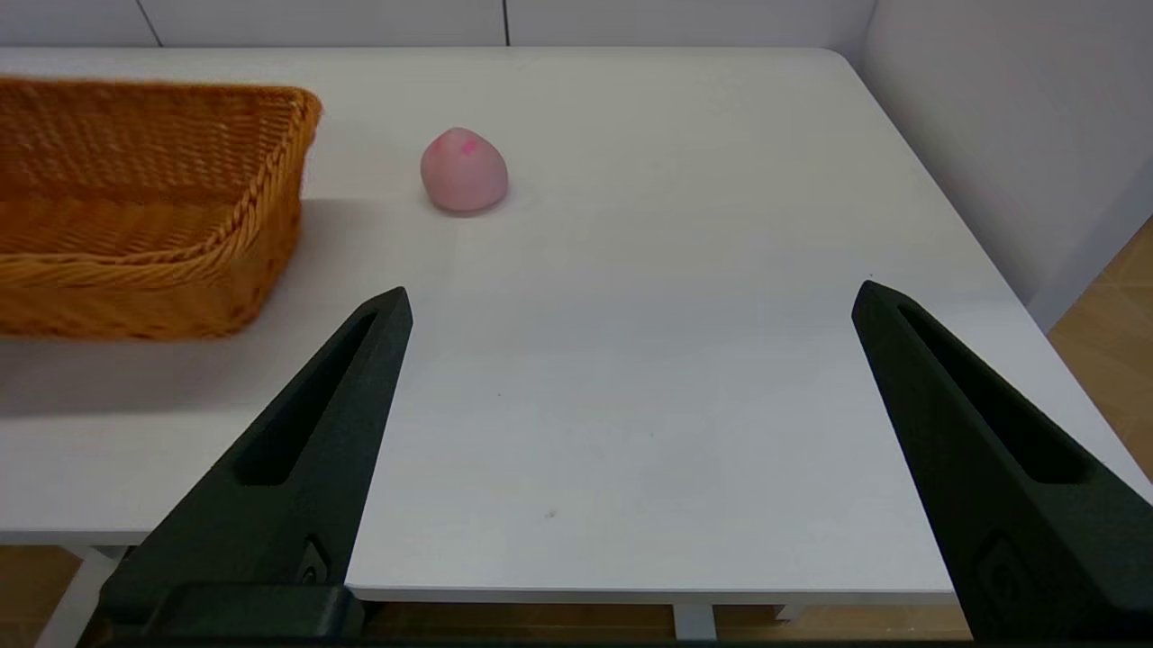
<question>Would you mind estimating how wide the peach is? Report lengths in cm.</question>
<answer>About 6.2 cm.</answer>
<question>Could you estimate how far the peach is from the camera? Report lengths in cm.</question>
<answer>About 41.4 cm.</answer>
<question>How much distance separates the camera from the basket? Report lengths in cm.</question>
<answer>About 43.0 cm.</answer>
